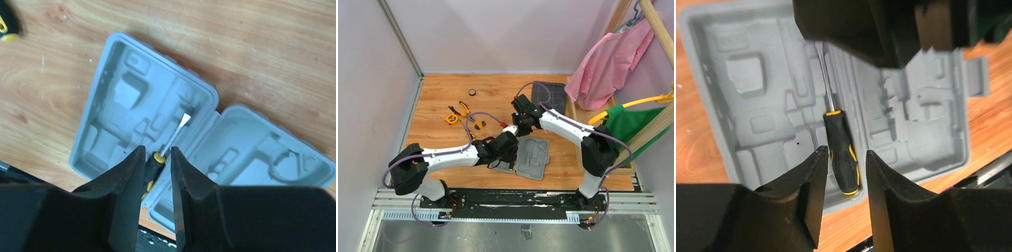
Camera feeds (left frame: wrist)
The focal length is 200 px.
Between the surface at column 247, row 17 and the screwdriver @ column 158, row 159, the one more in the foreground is the surface at column 247, row 17.
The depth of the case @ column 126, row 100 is 0.219 m.
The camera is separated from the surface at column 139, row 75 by 0.217 m.
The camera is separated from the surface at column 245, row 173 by 0.224 m.
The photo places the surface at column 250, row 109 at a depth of 0.190 m.
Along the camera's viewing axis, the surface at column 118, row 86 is 0.214 m out.
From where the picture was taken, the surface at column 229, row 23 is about 0.179 m away.
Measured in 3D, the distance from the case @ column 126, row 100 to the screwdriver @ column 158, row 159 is 0.076 m.
